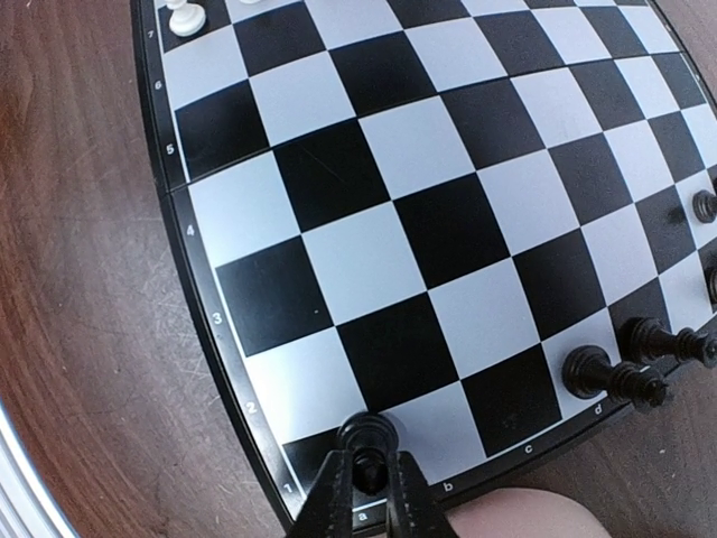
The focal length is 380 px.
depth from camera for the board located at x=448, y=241 ~12.2 cm
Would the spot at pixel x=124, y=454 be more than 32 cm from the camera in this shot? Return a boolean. False
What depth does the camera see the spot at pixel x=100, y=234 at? ~13.6 cm
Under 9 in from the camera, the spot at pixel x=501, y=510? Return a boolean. True
